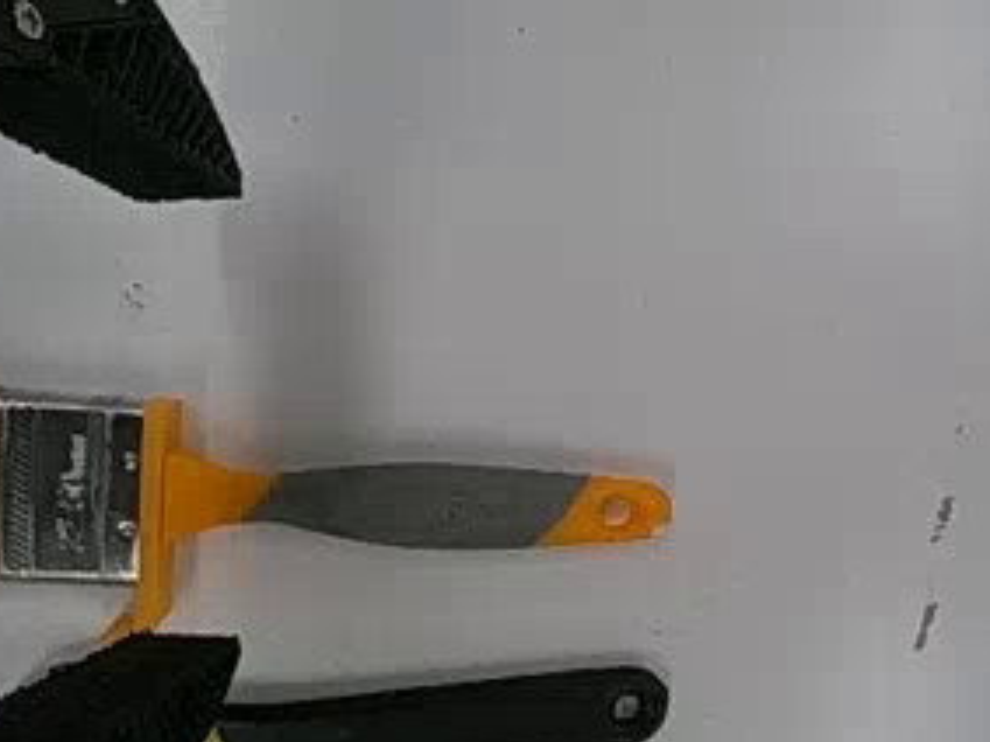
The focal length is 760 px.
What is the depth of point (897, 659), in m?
0.250
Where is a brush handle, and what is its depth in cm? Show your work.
Position in the image: (411, 505)
Edge pixels: (257, 505), (669, 505)
Span in the image = 669 - 257 = 412 px
Real span ~ 11.4 cm
Depth = focal length * real span / span in the image = 760 * 11.4 / 412 = 21.0 cm
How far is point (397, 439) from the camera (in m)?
0.216
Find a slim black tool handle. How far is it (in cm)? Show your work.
Position in the image: (589, 708)
Edge pixels: (226, 737), (665, 705)
Span in the image = sqrt((665 - 226)**2 + (737 - 705)**2) = 440 px
Real span ~ 12.8 cm
Depth = focal length * real span / span in the image = 760 * 12.8 / 440 = 22.1 cm
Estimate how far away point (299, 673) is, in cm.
21.8
